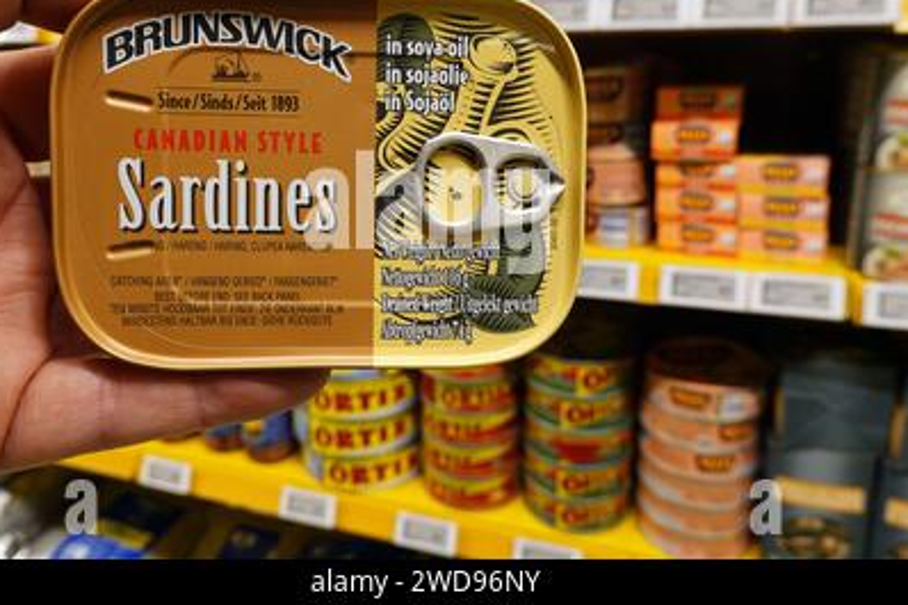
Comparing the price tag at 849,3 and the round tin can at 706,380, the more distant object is the round tin can.
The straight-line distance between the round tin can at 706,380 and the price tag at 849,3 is 0.294 meters.
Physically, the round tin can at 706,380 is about 0.090 meters in length.
